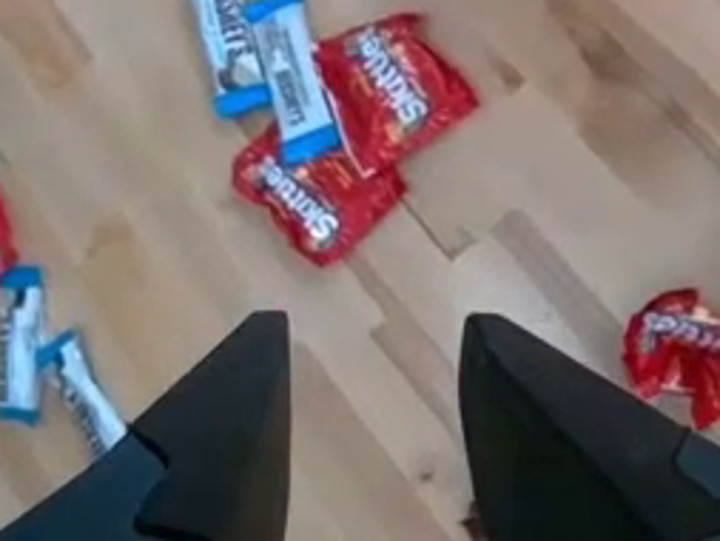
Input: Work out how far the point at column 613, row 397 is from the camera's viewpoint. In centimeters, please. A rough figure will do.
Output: Maybe 8 centimeters.
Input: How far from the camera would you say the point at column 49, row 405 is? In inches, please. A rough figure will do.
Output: The depth is 22 inches.
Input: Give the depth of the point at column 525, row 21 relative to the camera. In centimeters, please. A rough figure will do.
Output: 46 centimeters from the camera.
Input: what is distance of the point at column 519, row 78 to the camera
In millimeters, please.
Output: It's about 463 millimeters away.
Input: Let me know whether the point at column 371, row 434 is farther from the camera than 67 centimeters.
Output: Nope
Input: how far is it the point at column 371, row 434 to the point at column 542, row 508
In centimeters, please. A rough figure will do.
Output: My estimate is 41 centimeters.
